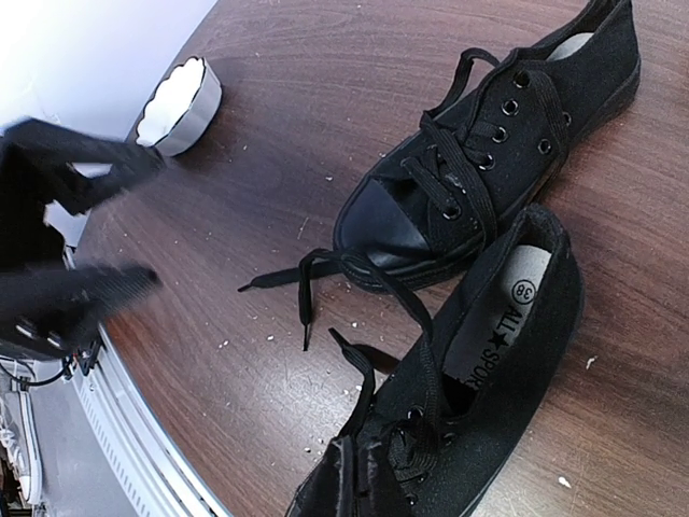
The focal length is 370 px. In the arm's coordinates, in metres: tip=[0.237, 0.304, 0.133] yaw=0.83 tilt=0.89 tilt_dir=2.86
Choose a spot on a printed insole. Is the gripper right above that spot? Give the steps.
Printed insole: at (493, 323)
Spot straight below the gripper: (424, 427)
Gap right in the image ≈ 0.028 m
Gap up in the image ≈ 0.048 m
Image right, in the arm's axes = (cos(yaw), sin(yaw)) = (cos(0.83), sin(0.83)) = (0.675, 0.738)
Image up, in the arm's axes = (-sin(yaw), cos(yaw)) = (-0.738, 0.675)
Move = gap right × image right + gap up × image up = 0.028 × (0.675, 0.738) + 0.048 × (-0.738, 0.675) = (-0.017, 0.053) m
New position = tip + move = (0.237, 0.304) + (-0.017, 0.053) = (0.220, 0.357) m
Distance to move = √((-0.017)² + 0.053²) = 0.056 m
Lined up (within 0.02 m)? 0.056 ≥ 0.02, so no
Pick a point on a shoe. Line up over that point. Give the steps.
Shoe: at (487, 151)
Spot straight below the gripper: (424, 427)
Gap right in the image ≈ 0.042 m
Gap up in the image ≈ 0.132 m
Image right, in the arm's axes = (cos(yaw), sin(yaw)) = (cos(0.83), sin(0.83)) = (0.675, 0.738)
Image up, in the arm's axes = (-sin(yaw), cos(yaw)) = (-0.738, 0.675)
Move = gap right × image right + gap up × image up = 0.042 × (0.675, 0.738) + 0.132 × (-0.738, 0.675) = (-0.069, 0.120) m
New position = tip + move = (0.237, 0.304) + (-0.069, 0.120) = (0.168, 0.424) m
Distance to move = √((-0.069)² + 0.120²) = 0.138 m
Lined up to begin with (within 0.02 m)? 0.138 ≥ 0.02, so no
